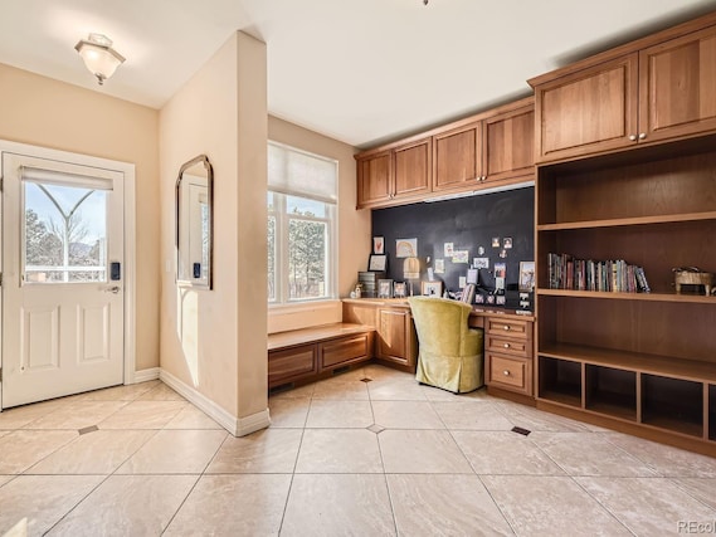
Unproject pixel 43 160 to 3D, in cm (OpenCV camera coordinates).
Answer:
(-262, -90, 279)

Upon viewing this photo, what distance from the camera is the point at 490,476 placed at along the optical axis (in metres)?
1.88

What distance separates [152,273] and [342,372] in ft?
7.22

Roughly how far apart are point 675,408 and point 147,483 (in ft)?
11.5

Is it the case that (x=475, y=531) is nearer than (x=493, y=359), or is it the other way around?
(x=475, y=531)

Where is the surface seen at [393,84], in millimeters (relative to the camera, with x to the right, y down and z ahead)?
(311, -1626, 2994)

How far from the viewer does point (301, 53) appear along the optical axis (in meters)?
2.55

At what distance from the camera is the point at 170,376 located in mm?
3179

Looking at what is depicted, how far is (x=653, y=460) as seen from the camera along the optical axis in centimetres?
203

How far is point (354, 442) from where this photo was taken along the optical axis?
2.22 meters

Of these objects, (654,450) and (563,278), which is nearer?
(654,450)

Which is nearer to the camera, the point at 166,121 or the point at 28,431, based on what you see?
the point at 28,431

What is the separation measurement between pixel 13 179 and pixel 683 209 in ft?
16.7

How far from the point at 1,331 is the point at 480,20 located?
165 inches

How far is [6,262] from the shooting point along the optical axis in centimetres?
265

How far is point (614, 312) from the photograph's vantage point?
9.05 ft

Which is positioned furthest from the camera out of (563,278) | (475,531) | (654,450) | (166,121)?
(166,121)

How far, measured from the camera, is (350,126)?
12.7 feet

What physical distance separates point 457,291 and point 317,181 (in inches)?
82.6

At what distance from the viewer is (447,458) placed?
80.5 inches

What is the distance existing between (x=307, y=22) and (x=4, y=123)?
2531 millimetres

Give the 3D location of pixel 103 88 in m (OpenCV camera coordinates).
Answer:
(-2.26, -1.60, 2.98)

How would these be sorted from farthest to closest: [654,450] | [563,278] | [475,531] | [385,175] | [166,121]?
[385,175]
[166,121]
[563,278]
[654,450]
[475,531]
